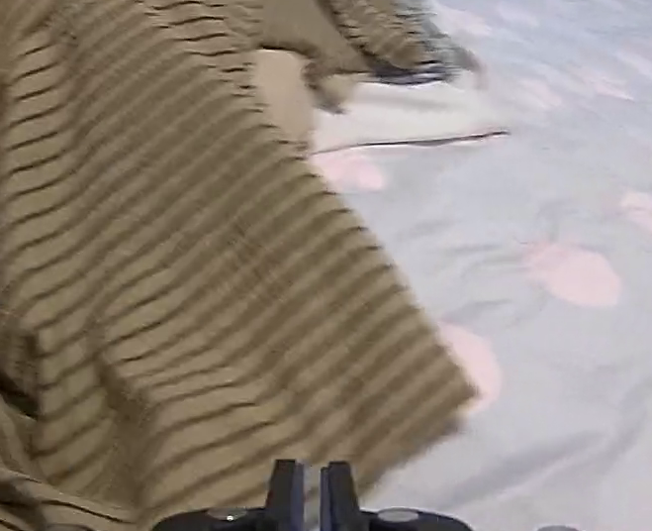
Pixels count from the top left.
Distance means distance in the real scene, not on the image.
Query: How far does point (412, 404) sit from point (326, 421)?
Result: 39 mm
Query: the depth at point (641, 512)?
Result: 315 mm
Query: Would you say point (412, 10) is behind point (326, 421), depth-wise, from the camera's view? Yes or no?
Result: Yes
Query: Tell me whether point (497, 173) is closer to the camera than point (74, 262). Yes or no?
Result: No
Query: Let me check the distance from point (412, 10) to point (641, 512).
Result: 434 mm
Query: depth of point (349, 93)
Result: 536 mm
